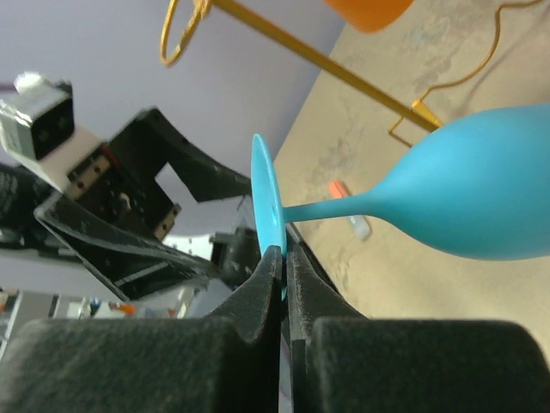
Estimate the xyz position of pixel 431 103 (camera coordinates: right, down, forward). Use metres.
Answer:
(0.204, -0.133, 0.477)

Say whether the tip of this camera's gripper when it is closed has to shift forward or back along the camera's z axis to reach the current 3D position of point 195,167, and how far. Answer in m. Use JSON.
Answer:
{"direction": "forward", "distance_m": 0.198}

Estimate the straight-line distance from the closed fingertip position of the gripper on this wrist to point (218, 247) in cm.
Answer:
41.6

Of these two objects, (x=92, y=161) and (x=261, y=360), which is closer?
(x=261, y=360)

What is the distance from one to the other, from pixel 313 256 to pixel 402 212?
1.501 feet

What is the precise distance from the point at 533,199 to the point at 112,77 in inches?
27.01

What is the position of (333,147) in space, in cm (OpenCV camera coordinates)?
(10.0, -10.1, 64.1)

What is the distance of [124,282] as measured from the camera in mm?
286

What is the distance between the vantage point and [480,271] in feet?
1.198

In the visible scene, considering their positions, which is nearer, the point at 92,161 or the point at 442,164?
the point at 442,164

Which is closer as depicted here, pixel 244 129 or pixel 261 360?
pixel 261 360

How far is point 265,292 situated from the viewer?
9.4 cm

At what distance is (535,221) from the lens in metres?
0.143

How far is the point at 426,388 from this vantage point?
30mm

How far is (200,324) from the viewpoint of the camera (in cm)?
3.5

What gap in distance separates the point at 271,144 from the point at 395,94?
13.11 inches

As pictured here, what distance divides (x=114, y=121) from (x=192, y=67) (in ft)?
0.576

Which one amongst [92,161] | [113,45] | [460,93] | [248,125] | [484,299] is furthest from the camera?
[248,125]

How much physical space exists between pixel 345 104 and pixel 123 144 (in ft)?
1.398

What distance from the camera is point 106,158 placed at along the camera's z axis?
0.311m

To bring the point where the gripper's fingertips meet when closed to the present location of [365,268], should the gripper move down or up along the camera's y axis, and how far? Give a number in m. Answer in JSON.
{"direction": "down", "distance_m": 0.067}

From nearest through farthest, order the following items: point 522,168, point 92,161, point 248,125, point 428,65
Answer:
point 522,168, point 92,161, point 428,65, point 248,125

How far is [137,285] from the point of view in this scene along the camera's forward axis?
29.2cm

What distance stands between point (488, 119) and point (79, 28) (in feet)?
2.173

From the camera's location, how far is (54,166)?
280mm

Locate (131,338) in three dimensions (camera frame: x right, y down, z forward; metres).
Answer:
(-0.013, 0.012, 0.034)

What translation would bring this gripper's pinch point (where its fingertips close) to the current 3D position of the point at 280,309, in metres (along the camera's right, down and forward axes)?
(-0.003, 0.006, -0.065)
